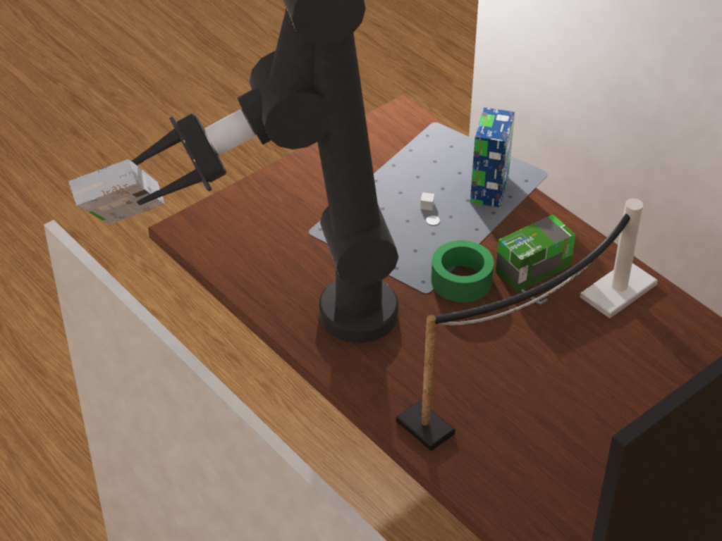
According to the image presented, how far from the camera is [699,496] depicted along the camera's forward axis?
2030mm

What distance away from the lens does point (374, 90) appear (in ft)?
14.227

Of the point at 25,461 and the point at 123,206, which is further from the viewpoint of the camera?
the point at 25,461

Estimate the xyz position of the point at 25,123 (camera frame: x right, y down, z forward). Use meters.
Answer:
(-0.991, -0.434, 4.215)

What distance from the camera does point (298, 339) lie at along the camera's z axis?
243.5 cm

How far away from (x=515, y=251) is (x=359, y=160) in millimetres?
422

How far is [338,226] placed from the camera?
228.9 cm

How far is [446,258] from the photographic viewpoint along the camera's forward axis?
99.91 inches

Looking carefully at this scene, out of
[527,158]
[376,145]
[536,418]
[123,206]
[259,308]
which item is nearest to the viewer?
[123,206]

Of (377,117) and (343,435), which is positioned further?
(343,435)

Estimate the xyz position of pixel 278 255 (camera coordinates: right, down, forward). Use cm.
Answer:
(-14.9, -2.7, 258.6)

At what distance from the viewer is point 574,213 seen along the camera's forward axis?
9.923 ft

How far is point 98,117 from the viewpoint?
13.903 ft

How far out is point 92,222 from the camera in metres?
3.903

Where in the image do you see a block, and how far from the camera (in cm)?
(427, 201), 265.9 cm

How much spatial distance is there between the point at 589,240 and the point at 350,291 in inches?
19.79

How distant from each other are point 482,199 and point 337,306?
406mm

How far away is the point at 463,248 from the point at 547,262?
0.150 metres
